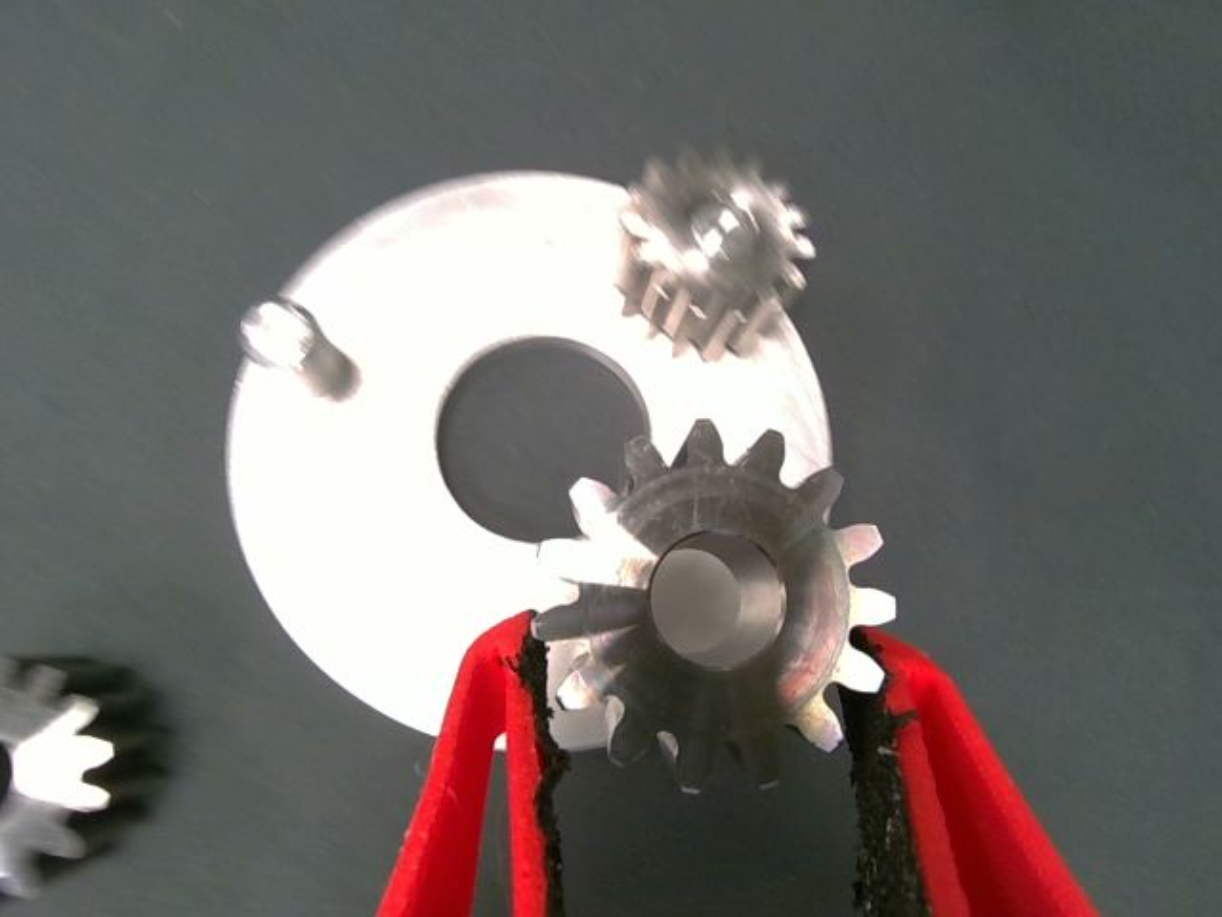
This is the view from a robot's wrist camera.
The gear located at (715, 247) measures 0.040 meters across.
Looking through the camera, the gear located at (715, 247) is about 0.155 meters away.
